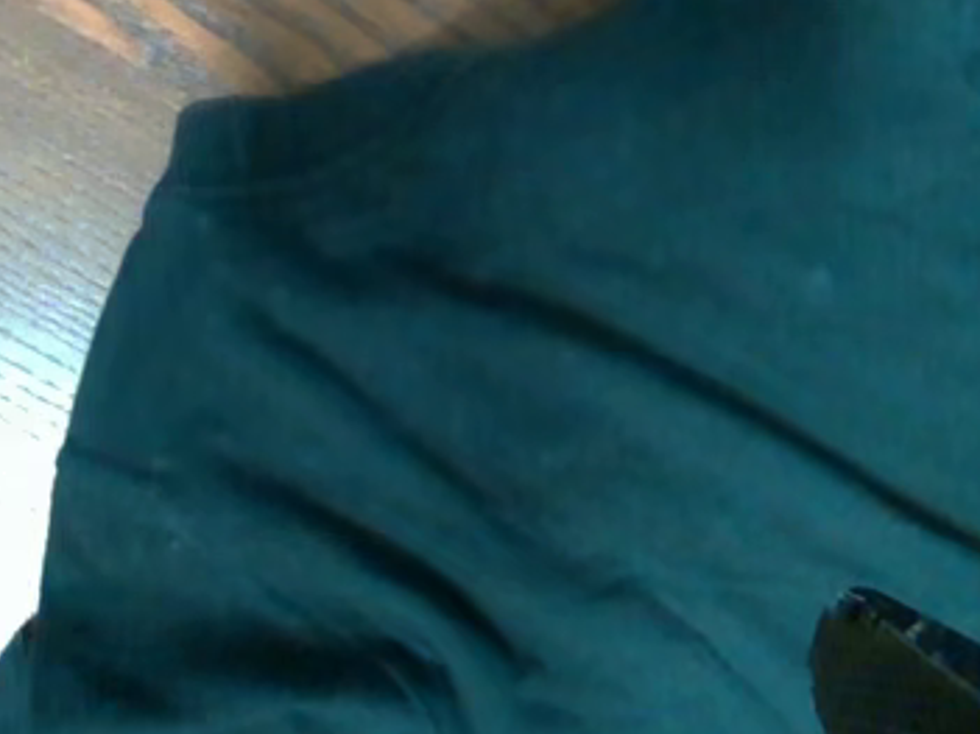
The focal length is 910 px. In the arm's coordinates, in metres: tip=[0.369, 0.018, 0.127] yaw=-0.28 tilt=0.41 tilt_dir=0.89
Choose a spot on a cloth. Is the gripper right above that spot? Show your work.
Cloth: pixel (693, 375)
Spot straight below the gripper: (298, 411)
Offset right in the image ≈ 0.105 m
Offset up in the image ≈ 0.008 m
Image right, in the arm's axes = (cos(yaw), sin(yaw)) = (cos(-0.28), sin(-0.28)) = (0.961, -0.276)
Image up, in the arm's axes = (-sin(yaw), cos(yaw)) = (0.276, 0.961)
Move = offset right × image right + offset up × image up = 0.105 × (0.961, -0.276) + 0.008 × (0.276, 0.961) = (0.103, -0.021) m
Goal = tip + move = (0.369, 0.018) + (0.103, -0.021) = (0.472, -0.003) m
Distance to move = √(0.103² + (-0.021)²) = 0.105 m
Lined up (within 0.02 m)? 0.105 ≥ 0.02, so no
